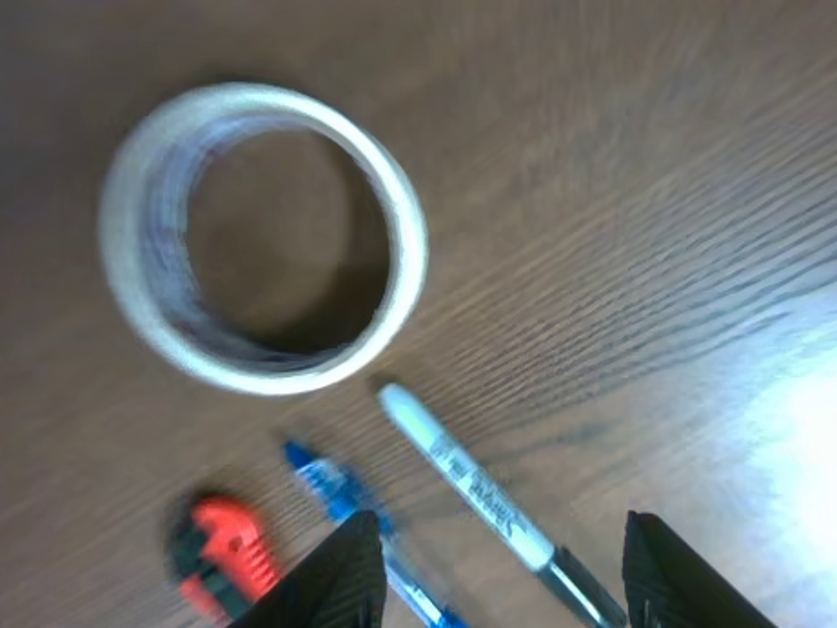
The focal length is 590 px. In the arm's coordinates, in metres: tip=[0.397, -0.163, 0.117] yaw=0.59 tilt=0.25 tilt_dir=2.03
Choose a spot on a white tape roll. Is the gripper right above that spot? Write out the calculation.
White tape roll: at (227, 111)
Where the gripper would land: (496, 365)
Error right in the image ≈ -0.079 m
Error up in the image ≈ 0.082 m
Image right, in the arm's axes = (cos(yaw), sin(yaw)) = (cos(0.59), sin(0.59)) = (0.831, 0.556)
Image up, in the arm's axes = (-sin(yaw), cos(yaw)) = (-0.556, 0.831)
Move = error right * image right + error up * image up = -0.079 * (0.831, 0.556) + 0.082 * (-0.556, 0.831) = (-0.111, 0.024) m
Target = tip + move = (0.397, -0.163) + (-0.111, 0.024) = (0.286, -0.139) m
Length of the move = sqrt((-0.111)^2 + 0.024^2) = 0.114 m
Lined up (within 0.02 m)? 0.114 >= 0.02, so no
